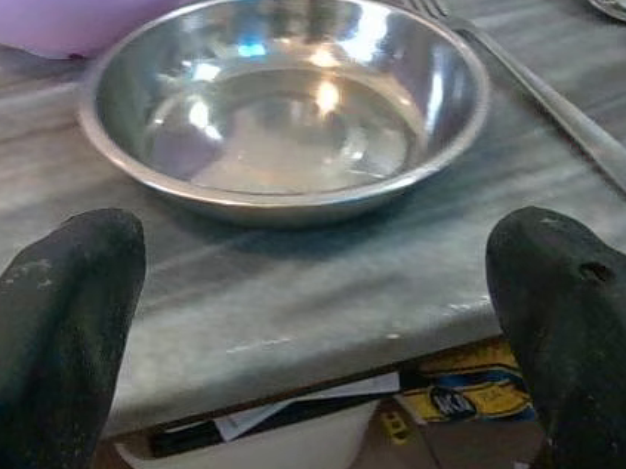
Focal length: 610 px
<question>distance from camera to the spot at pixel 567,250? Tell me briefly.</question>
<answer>Looks like 0.083 m.</answer>
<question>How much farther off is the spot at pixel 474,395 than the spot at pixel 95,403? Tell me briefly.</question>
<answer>About 0.711 m.</answer>
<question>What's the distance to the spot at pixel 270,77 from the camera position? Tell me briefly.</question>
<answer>Maybe 0.248 m.</answer>
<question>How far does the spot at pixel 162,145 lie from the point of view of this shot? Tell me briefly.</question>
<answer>Its depth is about 0.217 m.</answer>
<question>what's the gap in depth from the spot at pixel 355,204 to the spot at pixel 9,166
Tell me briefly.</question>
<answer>The gap is 0.045 m.</answer>
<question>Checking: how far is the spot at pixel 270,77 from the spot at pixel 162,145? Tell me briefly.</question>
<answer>I get 0.059 m.</answer>
